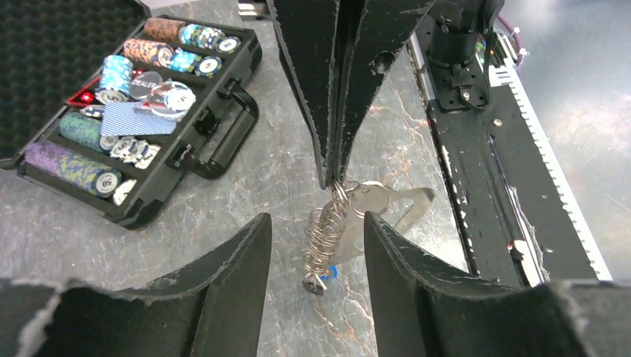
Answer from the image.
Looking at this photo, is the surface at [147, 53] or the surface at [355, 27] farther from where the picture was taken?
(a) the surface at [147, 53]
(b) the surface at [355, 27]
a
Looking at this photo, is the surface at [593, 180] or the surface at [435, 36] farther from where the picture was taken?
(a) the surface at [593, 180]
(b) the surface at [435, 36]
b
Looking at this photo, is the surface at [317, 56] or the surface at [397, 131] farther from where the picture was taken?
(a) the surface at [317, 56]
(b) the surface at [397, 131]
b
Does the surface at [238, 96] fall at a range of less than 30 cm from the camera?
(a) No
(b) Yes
a
